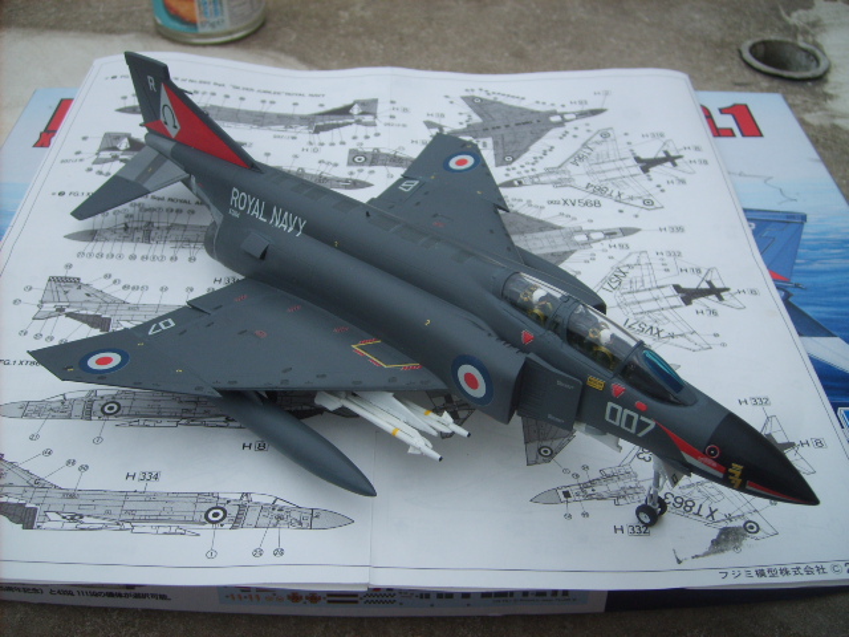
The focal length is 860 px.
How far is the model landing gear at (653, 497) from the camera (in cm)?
20.9
